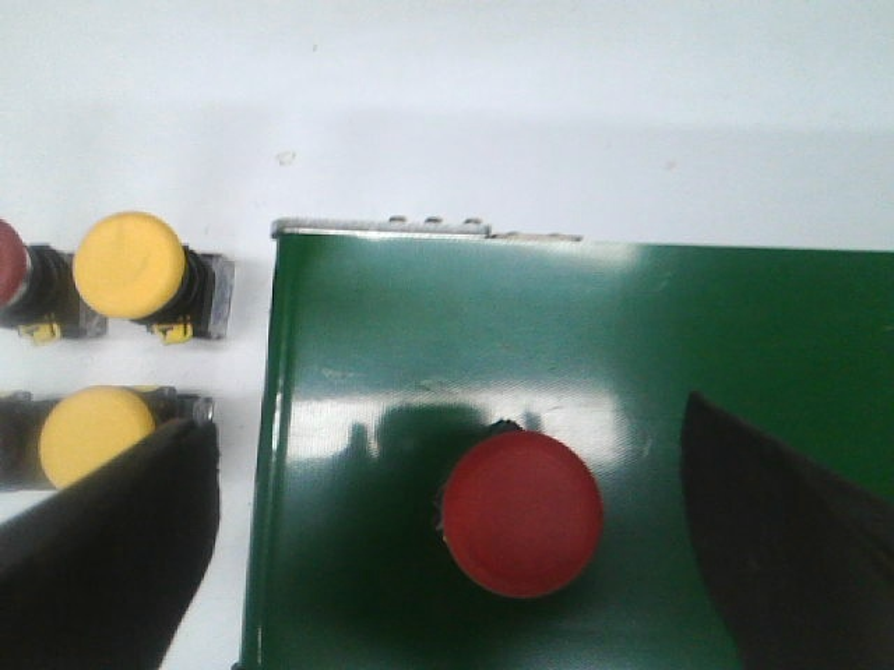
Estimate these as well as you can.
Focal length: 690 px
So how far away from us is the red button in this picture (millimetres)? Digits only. 148
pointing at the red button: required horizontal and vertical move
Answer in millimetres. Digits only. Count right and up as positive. [16, -22]
